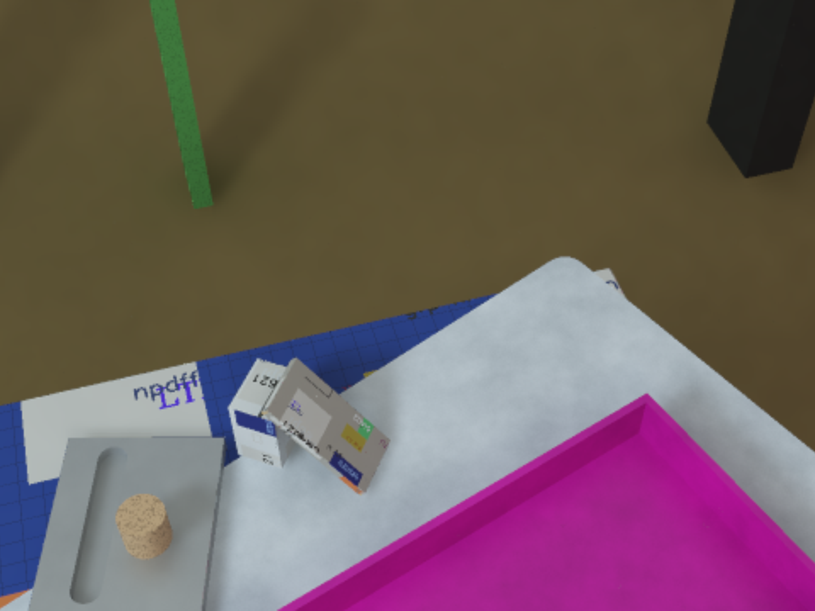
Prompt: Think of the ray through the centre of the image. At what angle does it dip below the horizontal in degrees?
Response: 49

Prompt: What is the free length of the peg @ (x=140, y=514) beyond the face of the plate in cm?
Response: 3.0

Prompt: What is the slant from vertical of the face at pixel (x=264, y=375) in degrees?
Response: 90

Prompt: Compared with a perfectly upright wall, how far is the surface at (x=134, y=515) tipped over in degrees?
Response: 90

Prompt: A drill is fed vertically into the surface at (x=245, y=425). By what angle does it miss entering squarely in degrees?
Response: 90

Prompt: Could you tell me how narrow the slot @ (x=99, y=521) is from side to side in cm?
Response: 2.1

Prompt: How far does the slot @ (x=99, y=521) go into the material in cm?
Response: 0.9

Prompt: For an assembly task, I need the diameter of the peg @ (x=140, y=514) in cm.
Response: 3.2

